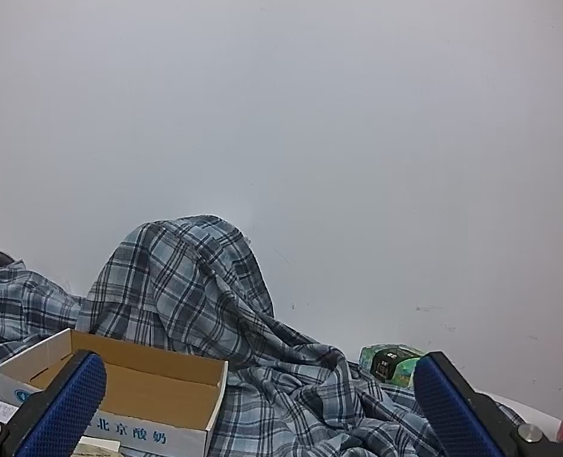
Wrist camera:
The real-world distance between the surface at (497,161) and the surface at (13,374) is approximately 35.4 inches.
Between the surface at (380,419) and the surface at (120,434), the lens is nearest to the surface at (120,434).
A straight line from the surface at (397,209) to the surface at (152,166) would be 18.3 inches long.
